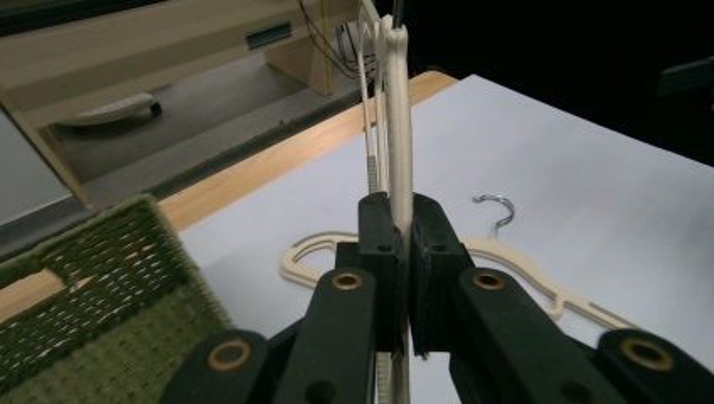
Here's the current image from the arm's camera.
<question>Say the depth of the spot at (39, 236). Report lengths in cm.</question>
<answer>122.2</answer>
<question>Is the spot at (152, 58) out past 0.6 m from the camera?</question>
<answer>yes</answer>
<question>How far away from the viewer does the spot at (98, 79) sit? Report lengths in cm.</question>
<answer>118.9</answer>
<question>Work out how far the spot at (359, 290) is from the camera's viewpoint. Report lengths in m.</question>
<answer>0.069</answer>
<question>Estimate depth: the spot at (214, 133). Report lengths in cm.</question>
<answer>163.6</answer>
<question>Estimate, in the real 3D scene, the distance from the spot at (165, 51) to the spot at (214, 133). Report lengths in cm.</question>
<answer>42.5</answer>
